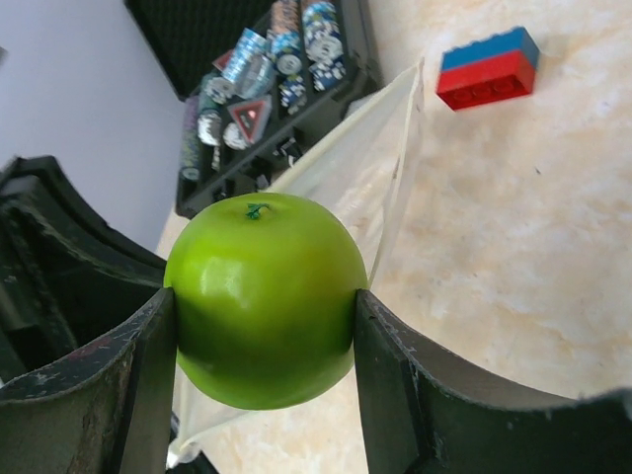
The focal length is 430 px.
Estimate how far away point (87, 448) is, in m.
0.062
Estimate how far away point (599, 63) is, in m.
0.288
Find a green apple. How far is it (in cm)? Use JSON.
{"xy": [266, 272], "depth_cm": 12.5}
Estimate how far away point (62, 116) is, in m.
0.680
